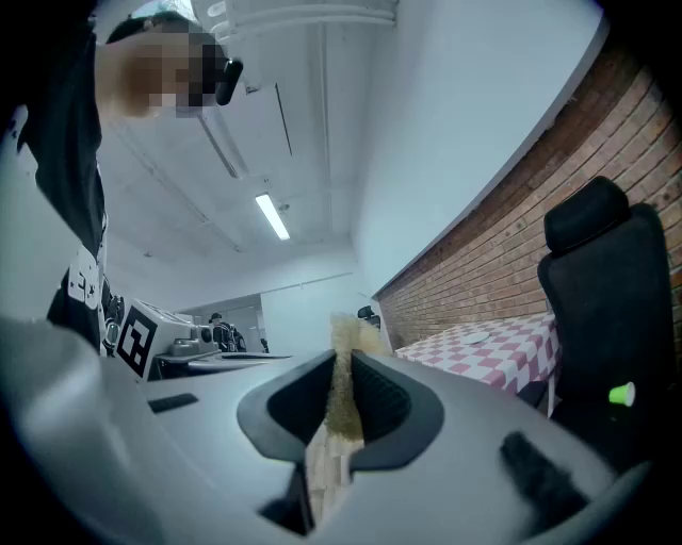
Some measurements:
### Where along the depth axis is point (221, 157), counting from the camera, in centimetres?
126.0 cm

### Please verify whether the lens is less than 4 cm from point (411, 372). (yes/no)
no

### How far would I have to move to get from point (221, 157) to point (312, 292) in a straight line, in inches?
116.3 in

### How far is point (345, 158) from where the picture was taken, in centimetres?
204.3 cm

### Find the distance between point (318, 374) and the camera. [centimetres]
8.3 cm

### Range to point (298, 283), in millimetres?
3623 mm

